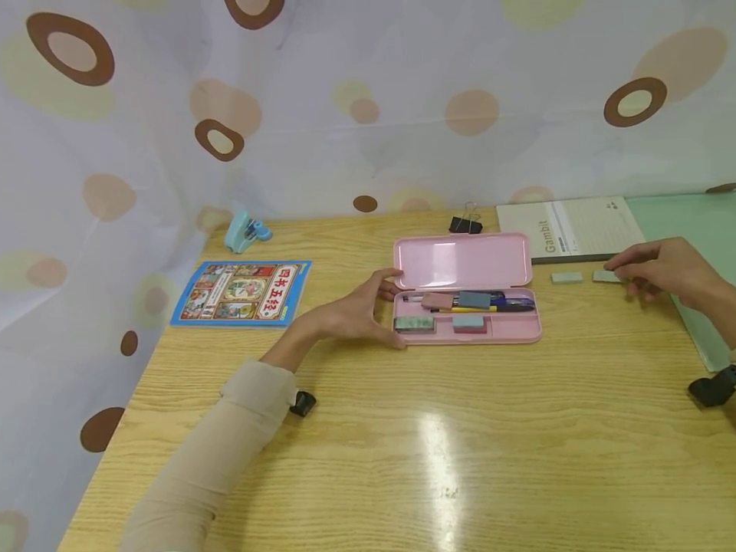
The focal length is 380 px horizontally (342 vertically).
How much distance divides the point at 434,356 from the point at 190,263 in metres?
0.491

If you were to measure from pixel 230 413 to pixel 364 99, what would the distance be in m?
0.462

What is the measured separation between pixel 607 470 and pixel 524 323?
7.86 inches

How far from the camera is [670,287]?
1.379 feet

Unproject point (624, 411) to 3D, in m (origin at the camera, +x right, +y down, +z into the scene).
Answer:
(0.293, 0.172, 0.410)

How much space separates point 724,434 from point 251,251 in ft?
2.351

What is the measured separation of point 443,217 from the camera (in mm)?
678

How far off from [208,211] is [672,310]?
761 millimetres

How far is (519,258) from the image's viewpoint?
0.531 meters

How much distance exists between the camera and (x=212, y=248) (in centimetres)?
73.8

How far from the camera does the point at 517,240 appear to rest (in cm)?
54.1

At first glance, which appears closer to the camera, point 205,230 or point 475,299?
point 475,299

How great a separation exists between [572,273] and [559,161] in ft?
0.646

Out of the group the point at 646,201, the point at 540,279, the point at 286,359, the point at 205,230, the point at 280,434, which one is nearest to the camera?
the point at 286,359

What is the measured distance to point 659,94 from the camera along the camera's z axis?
0.468 m

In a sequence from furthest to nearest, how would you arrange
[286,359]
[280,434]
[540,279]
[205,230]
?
[205,230] > [540,279] > [280,434] > [286,359]

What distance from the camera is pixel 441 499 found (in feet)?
1.320

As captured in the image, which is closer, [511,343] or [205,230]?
[511,343]

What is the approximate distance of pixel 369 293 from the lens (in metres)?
0.519

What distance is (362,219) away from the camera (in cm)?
70.4

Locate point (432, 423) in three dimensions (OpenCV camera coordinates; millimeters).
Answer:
(78, 197, 451)

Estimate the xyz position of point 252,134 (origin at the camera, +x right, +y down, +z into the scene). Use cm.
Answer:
(-17.2, -23.4, 58.6)

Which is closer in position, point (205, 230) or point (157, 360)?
point (157, 360)
